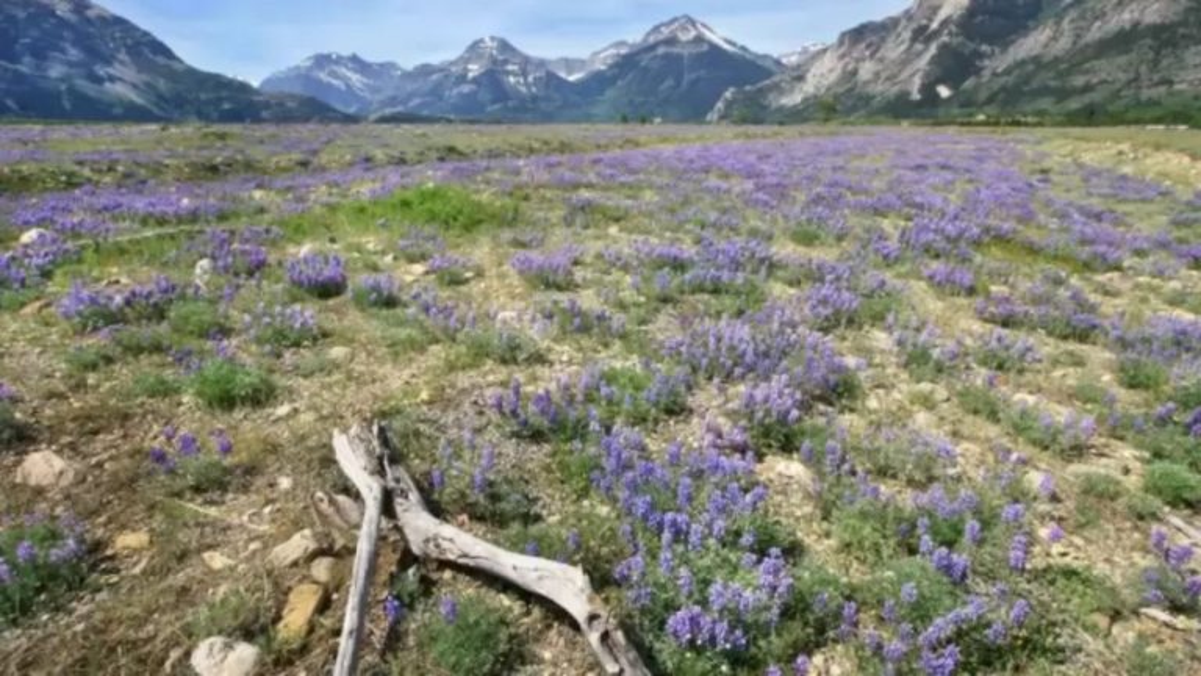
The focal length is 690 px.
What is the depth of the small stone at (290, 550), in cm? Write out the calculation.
Edges: (271, 565), (316, 535)
Physical size ≈ 35.7 cm
Apparent size = √((316 − 271)² + (565 − 535)²) = 54 px
Distance from the camera = focal length × physical size / apparent size = 690 × 35.7 / 54 = 456.2 cm
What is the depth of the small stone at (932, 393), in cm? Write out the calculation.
Edges: (911, 389), (949, 397)
Physical size ≈ 41.3 cm
Apparent size = √((949 − 911)² + (397 − 389)²) = 39 px
Distance from the camera = focal length × physical size / apparent size = 690 × 41.3 / 39 = 730.7 cm
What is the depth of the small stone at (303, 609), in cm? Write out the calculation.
Edges: (312, 582), (286, 644)
Physical size ≈ 40.5 cm
Apparent size = √((312 − 286)² + (644 − 582)²) = 67 px
Distance from the camera = focal length × physical size / apparent size = 690 × 40.5 / 67 = 417.1 cm
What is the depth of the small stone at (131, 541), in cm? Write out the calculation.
Edges: (112, 544), (150, 538)
Physical size ≈ 25.9 cm
Apparent size = √((150 − 112)² + (544 − 538)²) = 38 px
Distance from the camera = focal length × physical size / apparent size = 690 × 25.9 / 38 = 470.3 cm
